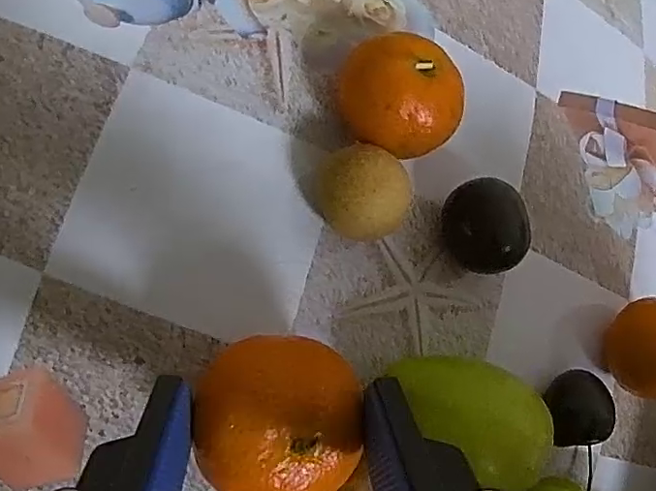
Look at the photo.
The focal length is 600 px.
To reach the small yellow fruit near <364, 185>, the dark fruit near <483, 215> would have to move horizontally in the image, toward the left.
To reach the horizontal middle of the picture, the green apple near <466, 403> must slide left.
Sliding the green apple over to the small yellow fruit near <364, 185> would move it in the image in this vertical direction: up.
